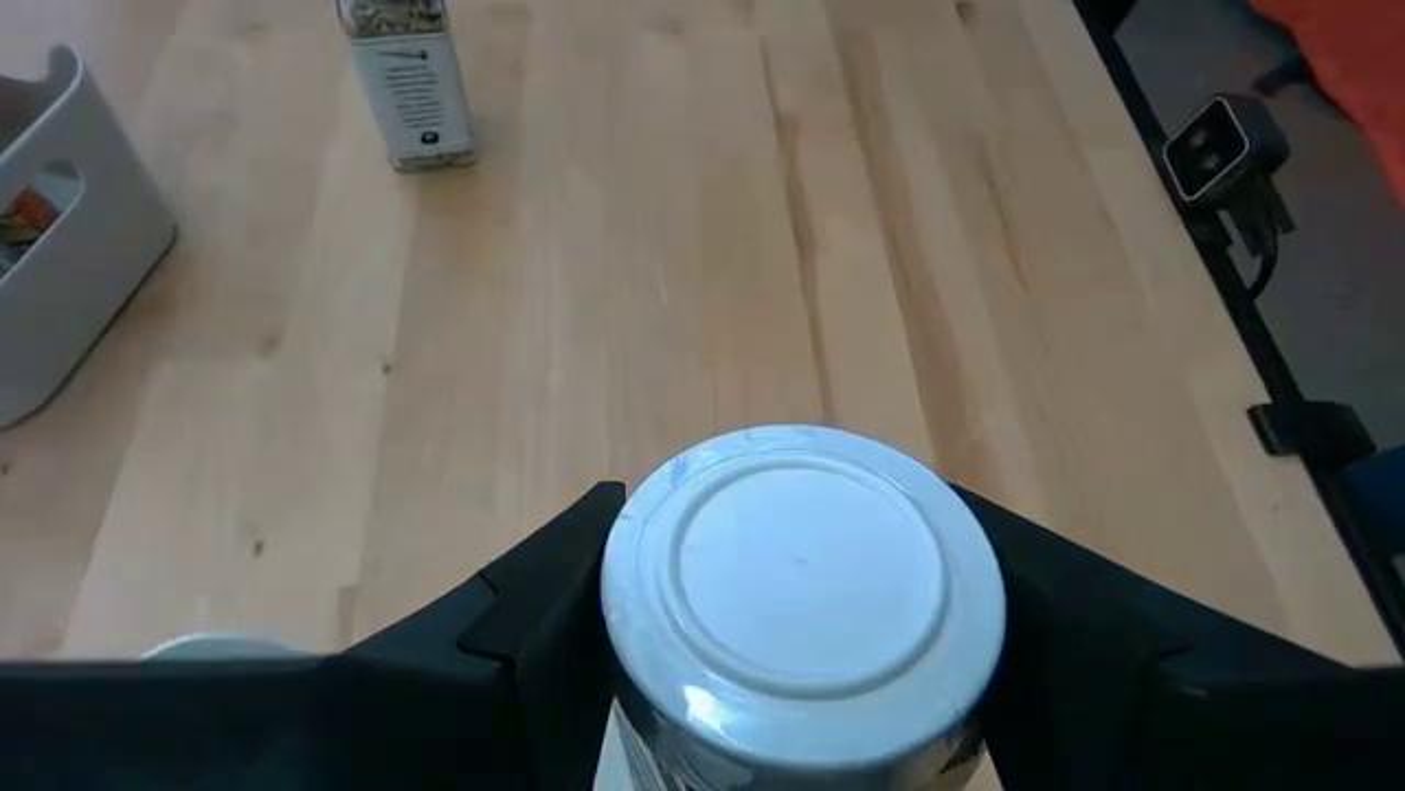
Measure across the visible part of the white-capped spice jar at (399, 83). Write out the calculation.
True size ≈ 4.1 cm
Endpoints: (367, 91), (459, 69)
Apparent size = √((459 - 367)² + (91 - 69)²) = 95 px
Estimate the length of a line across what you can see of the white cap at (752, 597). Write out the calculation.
True size ≈ 4.3 cm
Endpoints: (602, 597), (1004, 597)
Apparent size = 1004 - 602 = 402 px
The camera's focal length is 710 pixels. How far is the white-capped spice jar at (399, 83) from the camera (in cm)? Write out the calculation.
Depth = focal length × true size / apparent size = 710 × 4.1 / 95 = 30.6 cm
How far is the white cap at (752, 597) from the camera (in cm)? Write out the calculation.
Depth = focal length × true size / apparent size = 710 × 4.3 / 402 = 7.6 cm
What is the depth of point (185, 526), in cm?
26.2
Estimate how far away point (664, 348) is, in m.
0.323
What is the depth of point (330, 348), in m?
0.303
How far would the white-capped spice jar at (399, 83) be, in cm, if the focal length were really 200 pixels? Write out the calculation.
Depth = focal length × true size / apparent size = 200 × 4.1 / 95 = 8.6 cm
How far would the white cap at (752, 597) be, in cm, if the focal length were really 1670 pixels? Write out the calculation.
Depth = focal length × true size / apparent size = 1670 × 4.3 / 402 = 17.9 cm
